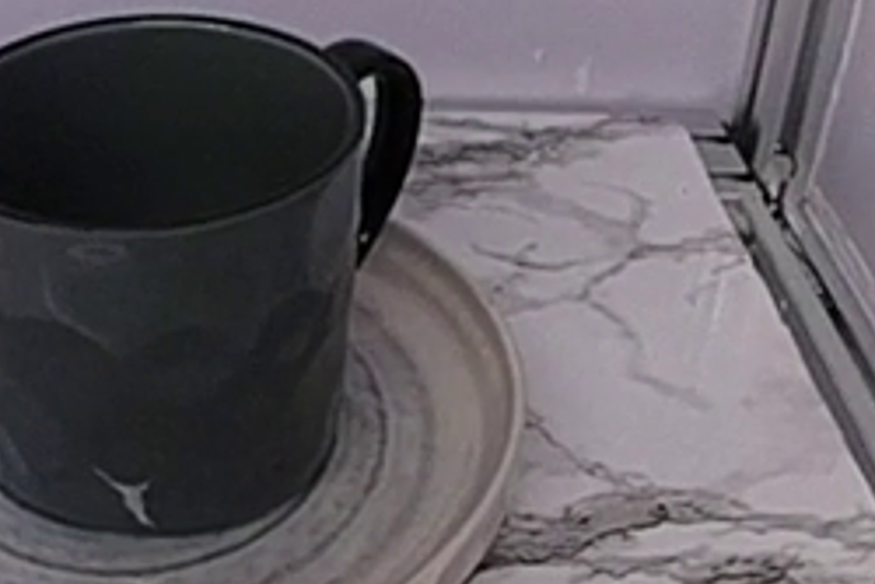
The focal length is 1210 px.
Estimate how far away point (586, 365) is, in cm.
33.3
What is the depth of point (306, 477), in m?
0.270
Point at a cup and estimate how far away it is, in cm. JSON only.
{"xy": [166, 330], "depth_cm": 22.0}
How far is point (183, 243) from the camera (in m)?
0.208
